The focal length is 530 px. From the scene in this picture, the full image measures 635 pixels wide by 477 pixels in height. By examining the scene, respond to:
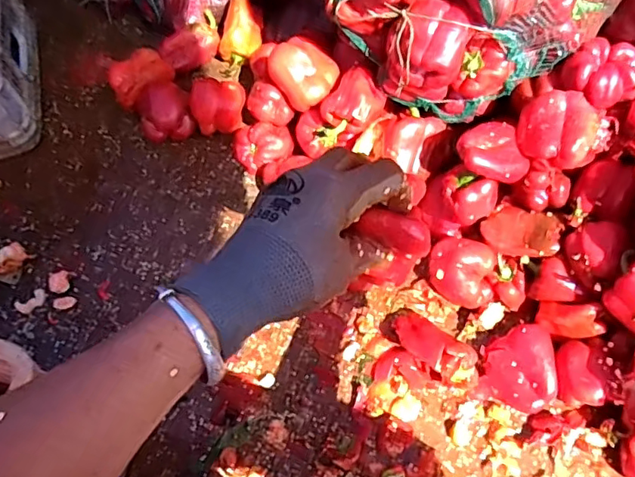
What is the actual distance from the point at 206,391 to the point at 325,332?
17.7 centimetres

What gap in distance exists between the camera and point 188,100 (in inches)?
34.85

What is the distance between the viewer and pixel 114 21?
1.047 metres

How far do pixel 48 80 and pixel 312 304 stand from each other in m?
0.929

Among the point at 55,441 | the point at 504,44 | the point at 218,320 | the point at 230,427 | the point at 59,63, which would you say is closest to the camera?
the point at 55,441

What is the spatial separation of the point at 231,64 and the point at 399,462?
73.1cm

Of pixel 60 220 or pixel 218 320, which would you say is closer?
pixel 218 320

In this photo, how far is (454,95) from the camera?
0.721 metres

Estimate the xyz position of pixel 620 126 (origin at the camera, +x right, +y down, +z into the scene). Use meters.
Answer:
(0.372, -0.138, 0.634)

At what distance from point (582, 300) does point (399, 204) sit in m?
0.439

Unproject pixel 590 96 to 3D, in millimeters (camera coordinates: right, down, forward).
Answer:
(334, -173, 634)

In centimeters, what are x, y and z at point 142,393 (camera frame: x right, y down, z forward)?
(-8.3, 7.4, 26.0)

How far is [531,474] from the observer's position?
64.5 centimetres

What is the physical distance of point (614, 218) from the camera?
0.661 metres

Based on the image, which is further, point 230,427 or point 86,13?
point 86,13

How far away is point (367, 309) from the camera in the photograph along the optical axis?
758 millimetres

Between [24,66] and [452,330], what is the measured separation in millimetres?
872

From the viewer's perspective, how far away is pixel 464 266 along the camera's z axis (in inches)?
27.94

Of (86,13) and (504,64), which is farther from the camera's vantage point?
(86,13)

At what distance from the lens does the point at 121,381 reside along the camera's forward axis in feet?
0.849

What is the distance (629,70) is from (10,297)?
2.939 ft

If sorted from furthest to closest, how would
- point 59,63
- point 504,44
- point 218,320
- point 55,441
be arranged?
1. point 59,63
2. point 504,44
3. point 218,320
4. point 55,441

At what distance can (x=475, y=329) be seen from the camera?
2.378ft
